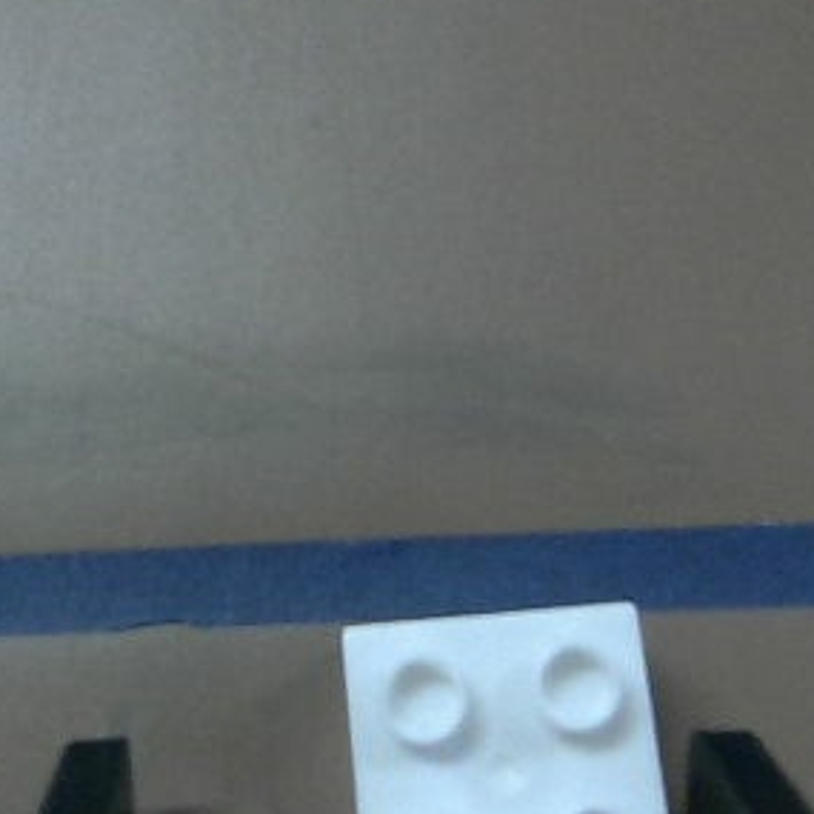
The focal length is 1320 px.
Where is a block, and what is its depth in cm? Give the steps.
Position in the image: (509, 781)
Edge pixels: (357, 789), (659, 762)
Size in pixels = sqrt((659 - 357)**2 + (789 - 762)**2) = 303 px
Real size ~ 3.2 cm
Depth = focal length * real size / size in pixels = 1320 * 3.2 / 303 = 13.9 cm
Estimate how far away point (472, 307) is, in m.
0.174
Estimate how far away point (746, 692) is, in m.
0.157
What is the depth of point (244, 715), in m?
0.160
